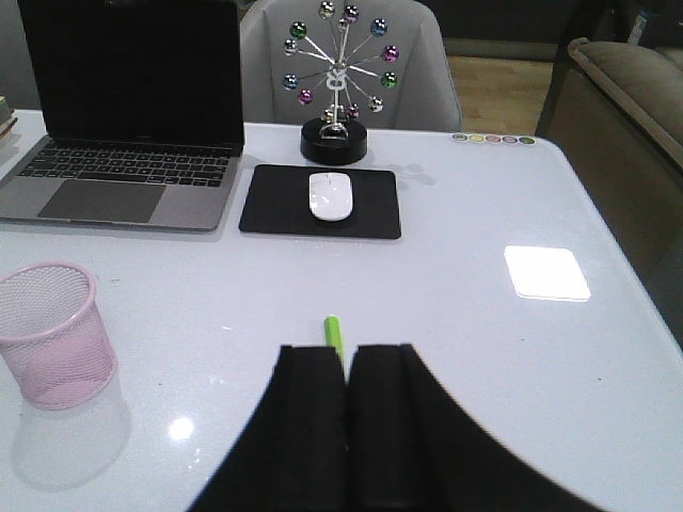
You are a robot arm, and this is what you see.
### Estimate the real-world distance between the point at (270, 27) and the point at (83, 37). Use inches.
Straight line: 14 inches.

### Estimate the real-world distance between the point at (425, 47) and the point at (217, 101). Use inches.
Straight line: 16 inches.

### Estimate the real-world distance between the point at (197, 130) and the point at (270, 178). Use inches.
Straight line: 6 inches.

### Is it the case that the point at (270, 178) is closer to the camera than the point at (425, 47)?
Yes.

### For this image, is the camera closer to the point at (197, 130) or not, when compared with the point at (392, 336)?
No.

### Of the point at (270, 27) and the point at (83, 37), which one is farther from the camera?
I'd go with the point at (270, 27).

